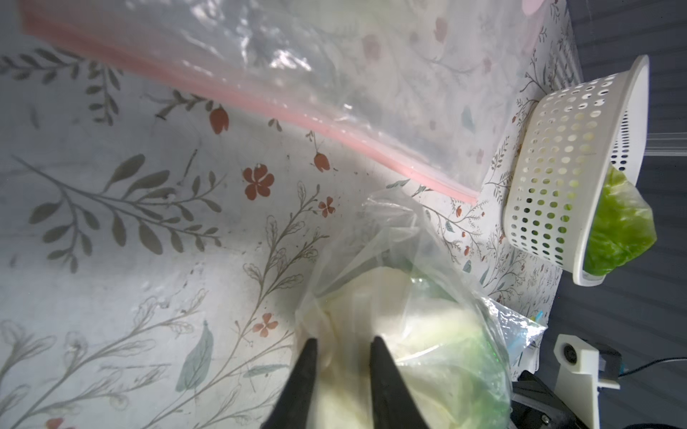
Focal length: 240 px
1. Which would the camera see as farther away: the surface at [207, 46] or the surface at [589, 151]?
The surface at [589, 151]
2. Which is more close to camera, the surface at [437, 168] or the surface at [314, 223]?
The surface at [314, 223]
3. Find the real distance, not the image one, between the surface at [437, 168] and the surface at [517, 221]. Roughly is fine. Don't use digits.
One hundred sixty-one millimetres
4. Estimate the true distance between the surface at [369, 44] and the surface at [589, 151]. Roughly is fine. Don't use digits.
Two hundred fifty-one millimetres
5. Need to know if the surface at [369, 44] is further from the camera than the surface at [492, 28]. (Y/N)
N
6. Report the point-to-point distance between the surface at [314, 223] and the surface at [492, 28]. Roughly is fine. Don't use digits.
Two hundred forty-one millimetres
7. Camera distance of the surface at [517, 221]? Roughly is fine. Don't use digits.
Two hundred ninety-seven millimetres
